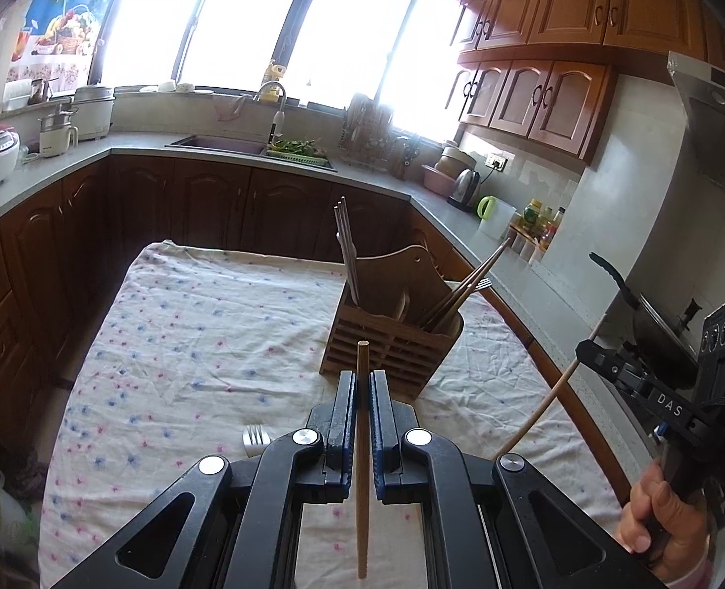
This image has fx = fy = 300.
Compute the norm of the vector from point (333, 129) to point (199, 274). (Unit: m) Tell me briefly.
Around 1.422 m, point to point.

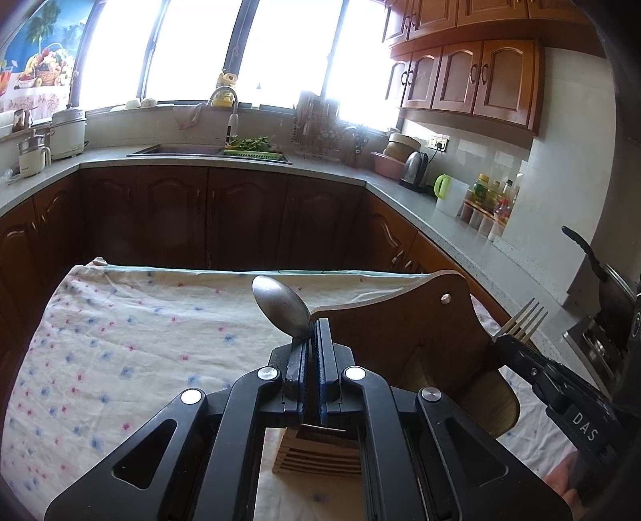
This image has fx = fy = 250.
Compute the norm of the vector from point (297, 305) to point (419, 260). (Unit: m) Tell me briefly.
Around 0.716 m, point to point.

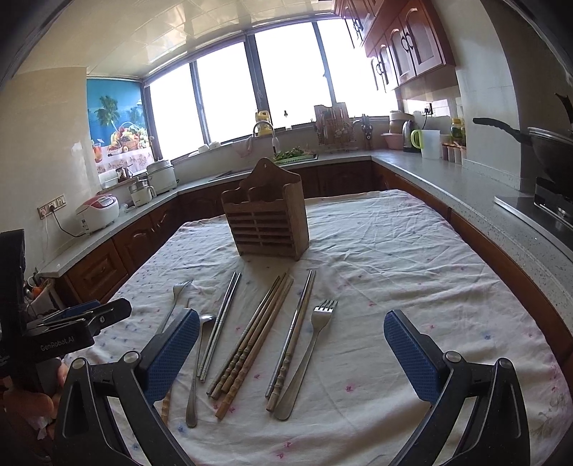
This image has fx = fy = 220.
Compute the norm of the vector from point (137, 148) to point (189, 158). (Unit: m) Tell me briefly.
Around 0.642 m, point to point.

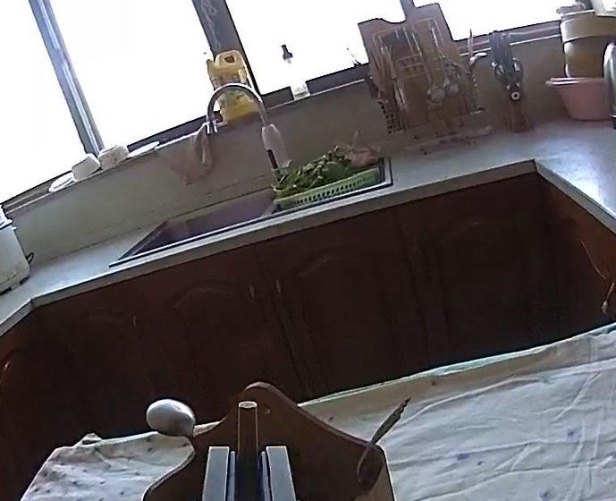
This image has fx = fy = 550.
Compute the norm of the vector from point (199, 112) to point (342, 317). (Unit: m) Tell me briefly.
Around 1.062 m, point to point.

